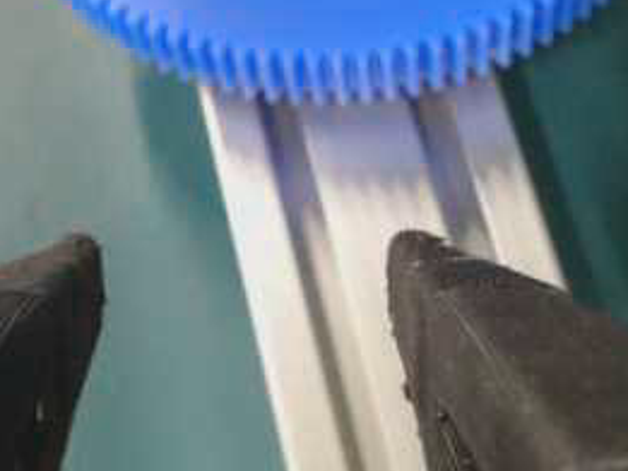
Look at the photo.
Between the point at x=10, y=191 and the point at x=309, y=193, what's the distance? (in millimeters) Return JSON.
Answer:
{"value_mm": 68}
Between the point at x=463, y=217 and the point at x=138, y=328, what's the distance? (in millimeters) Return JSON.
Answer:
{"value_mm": 71}
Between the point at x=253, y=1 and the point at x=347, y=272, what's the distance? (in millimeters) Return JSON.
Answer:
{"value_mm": 58}
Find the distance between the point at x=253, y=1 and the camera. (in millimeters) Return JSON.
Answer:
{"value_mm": 294}
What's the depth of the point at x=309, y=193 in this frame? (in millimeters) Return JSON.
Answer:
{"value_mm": 324}
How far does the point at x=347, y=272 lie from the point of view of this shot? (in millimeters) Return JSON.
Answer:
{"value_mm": 313}
